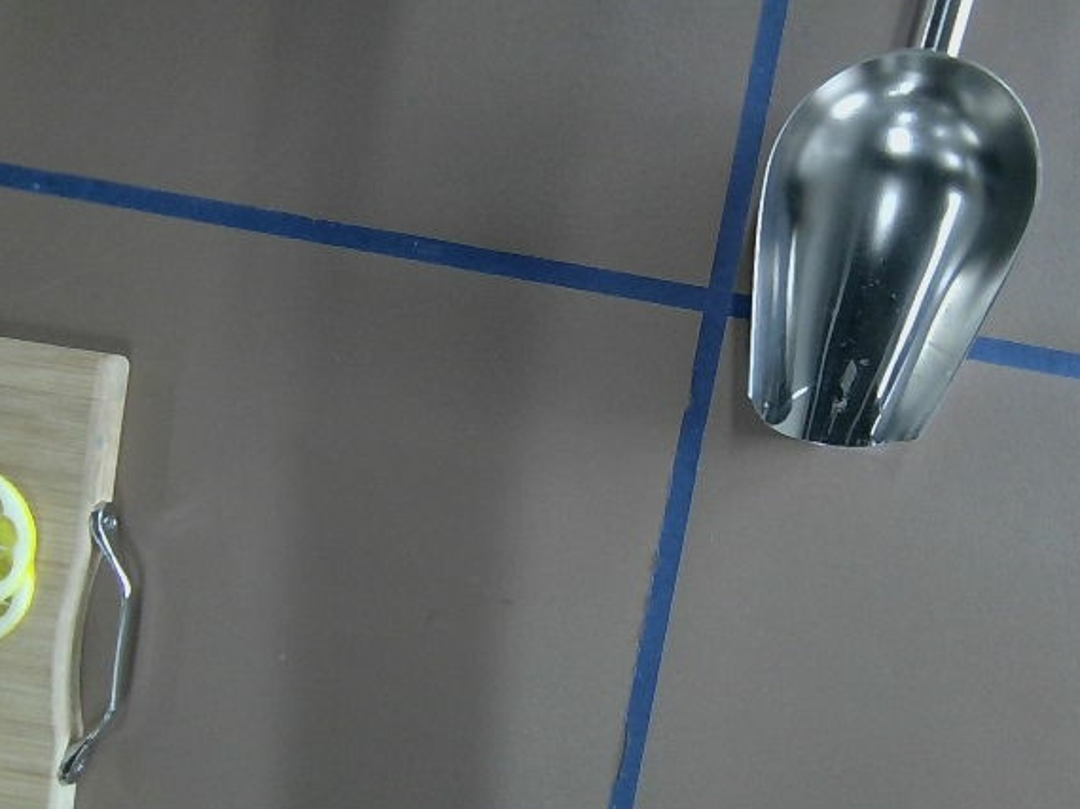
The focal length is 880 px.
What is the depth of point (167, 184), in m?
0.362
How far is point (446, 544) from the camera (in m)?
0.365
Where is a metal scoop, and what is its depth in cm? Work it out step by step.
Pixel: (900, 180)
Edge pixels: (771, 153), (1016, 243)
Apparent size = sqrt((1016 - 771)**2 + (243 - 153)**2) = 261 px
True size ~ 9.4 cm
Depth = focal length * true size / apparent size = 880 * 9.4 / 261 = 31.7 cm
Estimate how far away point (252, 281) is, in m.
0.363
